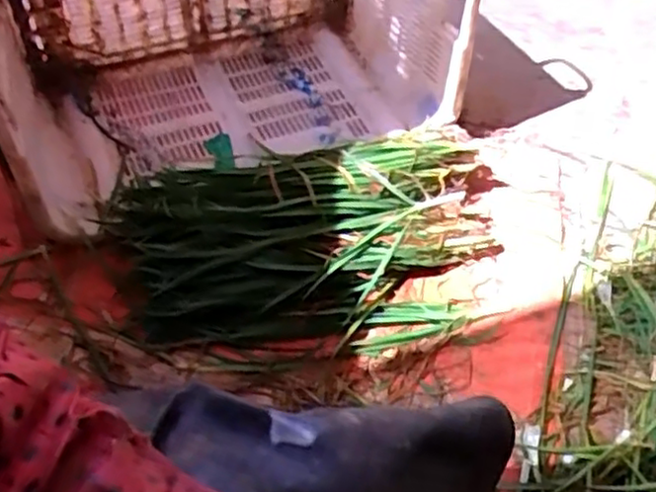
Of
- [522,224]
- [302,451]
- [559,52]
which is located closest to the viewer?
[302,451]

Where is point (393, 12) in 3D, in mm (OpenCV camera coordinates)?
(108, -384, 1139)

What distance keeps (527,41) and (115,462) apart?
111.8 cm

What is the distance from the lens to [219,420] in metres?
0.481

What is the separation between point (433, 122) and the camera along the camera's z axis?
3.528 feet

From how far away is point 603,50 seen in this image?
1239 millimetres

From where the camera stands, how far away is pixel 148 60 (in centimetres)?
117.2

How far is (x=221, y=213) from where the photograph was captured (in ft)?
3.116

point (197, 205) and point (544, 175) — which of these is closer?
point (197, 205)

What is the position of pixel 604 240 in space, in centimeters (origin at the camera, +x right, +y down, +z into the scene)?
(42.6, -0.8, 107.0)

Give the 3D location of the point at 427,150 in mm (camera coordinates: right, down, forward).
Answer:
(144, -138, 1006)

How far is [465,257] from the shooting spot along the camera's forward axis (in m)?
1.008

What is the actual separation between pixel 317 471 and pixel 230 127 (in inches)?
30.10

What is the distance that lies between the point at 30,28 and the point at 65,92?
109 millimetres

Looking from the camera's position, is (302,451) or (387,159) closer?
(302,451)

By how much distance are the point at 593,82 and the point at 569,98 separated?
64mm

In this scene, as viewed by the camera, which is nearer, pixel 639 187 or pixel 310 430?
pixel 310 430

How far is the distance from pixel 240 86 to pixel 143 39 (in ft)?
0.573

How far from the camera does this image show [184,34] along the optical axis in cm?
116.4

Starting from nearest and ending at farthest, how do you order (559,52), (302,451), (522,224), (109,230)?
(302,451), (109,230), (522,224), (559,52)

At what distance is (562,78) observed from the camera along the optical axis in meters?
1.235

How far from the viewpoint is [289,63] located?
1204 mm

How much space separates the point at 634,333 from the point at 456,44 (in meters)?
0.484
